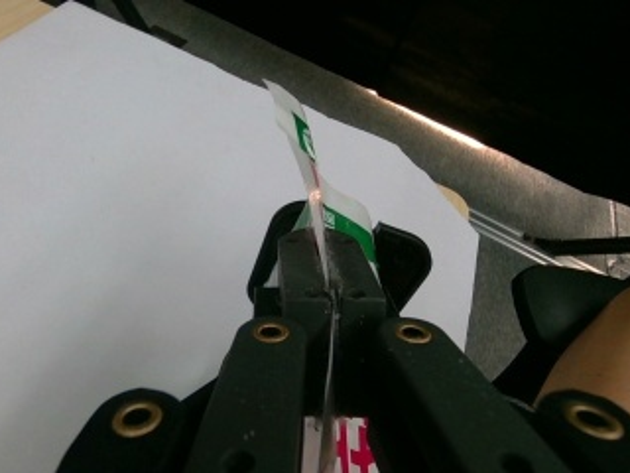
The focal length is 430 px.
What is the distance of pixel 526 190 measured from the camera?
5.215 ft

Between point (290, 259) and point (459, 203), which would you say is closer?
point (290, 259)

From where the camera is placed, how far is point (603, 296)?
42.1 cm

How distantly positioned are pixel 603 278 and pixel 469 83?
98.9 centimetres

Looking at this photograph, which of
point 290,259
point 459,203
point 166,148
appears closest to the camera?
point 290,259

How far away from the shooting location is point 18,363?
0.249 meters

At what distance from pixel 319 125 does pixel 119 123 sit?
0.199 meters

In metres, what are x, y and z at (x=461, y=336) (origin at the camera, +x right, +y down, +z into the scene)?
(0.118, 0.081, 0.359)

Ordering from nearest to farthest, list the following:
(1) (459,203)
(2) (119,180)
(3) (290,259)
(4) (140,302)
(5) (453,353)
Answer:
(5) (453,353) < (3) (290,259) < (4) (140,302) < (2) (119,180) < (1) (459,203)

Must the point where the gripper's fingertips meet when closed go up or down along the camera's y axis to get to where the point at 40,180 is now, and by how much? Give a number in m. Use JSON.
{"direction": "up", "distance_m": 0.052}

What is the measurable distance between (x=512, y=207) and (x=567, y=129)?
32.4 centimetres

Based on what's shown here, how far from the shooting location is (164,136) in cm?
38.3

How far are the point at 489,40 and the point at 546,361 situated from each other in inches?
40.97

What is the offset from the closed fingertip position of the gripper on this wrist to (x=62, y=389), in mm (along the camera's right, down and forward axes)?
(-156, 87, 136)

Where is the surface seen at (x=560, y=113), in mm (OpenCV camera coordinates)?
(675, -341, 1240)

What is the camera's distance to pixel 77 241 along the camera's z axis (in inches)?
11.96

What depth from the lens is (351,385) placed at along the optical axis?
0.085 m

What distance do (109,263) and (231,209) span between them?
0.108 metres

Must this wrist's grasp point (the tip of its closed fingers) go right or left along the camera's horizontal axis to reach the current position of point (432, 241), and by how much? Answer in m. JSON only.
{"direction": "right", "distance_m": 0.108}

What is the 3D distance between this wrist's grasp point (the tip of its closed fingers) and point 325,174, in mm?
309

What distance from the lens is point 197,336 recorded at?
294 mm

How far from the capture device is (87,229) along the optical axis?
1.020 ft

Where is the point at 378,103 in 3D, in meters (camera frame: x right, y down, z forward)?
(0.232, -0.491, 1.605)

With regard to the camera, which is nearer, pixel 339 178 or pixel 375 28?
pixel 339 178

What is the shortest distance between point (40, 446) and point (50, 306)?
88 mm

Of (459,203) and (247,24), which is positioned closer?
(459,203)

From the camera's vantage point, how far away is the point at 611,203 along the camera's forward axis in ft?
5.561
